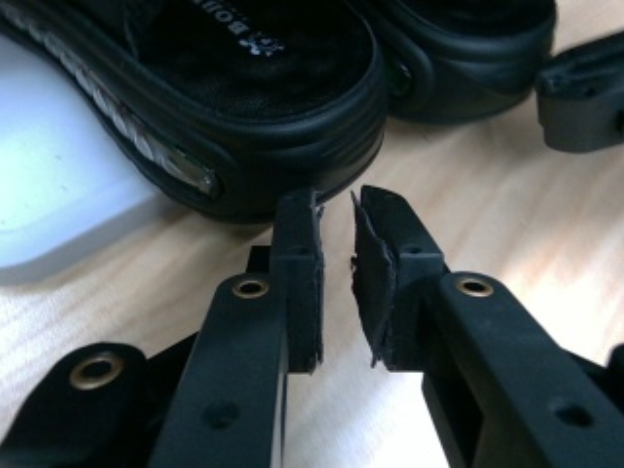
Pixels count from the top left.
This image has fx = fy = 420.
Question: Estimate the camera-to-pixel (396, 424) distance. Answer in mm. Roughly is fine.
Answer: Looks like 116 mm.

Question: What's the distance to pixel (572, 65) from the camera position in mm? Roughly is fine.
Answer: Roughly 129 mm.

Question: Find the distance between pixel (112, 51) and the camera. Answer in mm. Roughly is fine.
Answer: About 98 mm.

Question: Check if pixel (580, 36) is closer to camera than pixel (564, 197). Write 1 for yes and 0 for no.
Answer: 0

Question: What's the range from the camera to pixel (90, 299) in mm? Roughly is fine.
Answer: Around 110 mm.

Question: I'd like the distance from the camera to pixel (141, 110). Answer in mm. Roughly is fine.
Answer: Estimated at 100 mm.

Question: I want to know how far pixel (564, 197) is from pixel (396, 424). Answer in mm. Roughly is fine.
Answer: The distance is about 116 mm.

